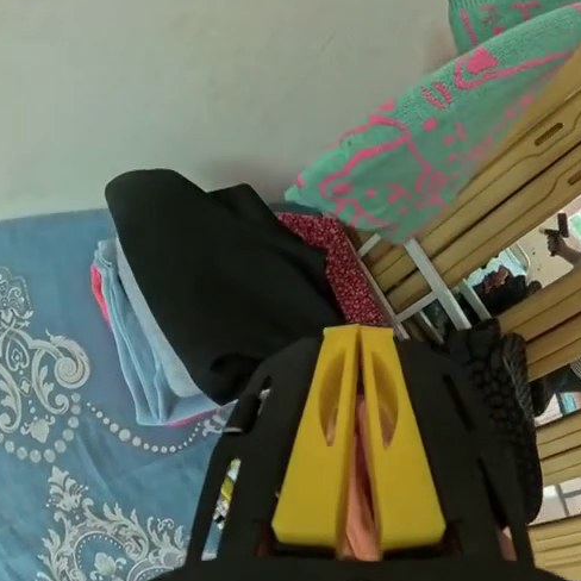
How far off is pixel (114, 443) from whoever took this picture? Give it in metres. 0.712
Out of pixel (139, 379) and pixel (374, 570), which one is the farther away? pixel (139, 379)
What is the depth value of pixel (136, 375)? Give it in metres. 0.715
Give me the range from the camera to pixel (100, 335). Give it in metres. 0.836
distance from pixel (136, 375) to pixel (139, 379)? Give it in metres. 0.013
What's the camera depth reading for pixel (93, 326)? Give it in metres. 0.835
